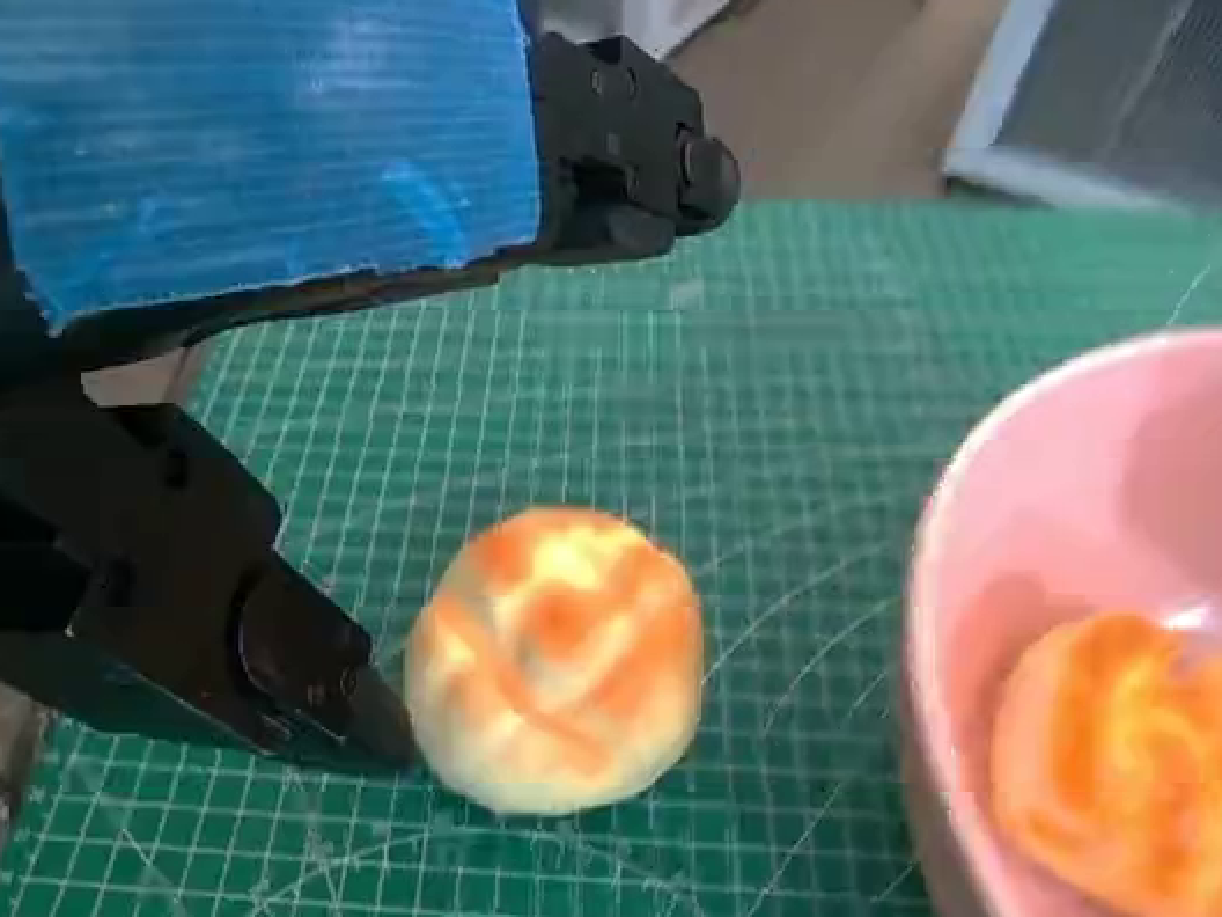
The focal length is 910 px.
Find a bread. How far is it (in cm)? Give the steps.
Position in the image: (556, 640)
Opposite edges: (554, 510), (554, 813)
Span in the image = 813 - 510 = 303 px
Real span: about 7.5 cm
Depth = focal length * real span / span in the image = 910 * 7.5 / 303 = 22.5 cm
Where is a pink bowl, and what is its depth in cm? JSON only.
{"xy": [1123, 482], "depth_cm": 22.7}
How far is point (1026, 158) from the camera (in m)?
1.268
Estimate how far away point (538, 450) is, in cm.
31.5
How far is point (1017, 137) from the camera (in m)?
1.265
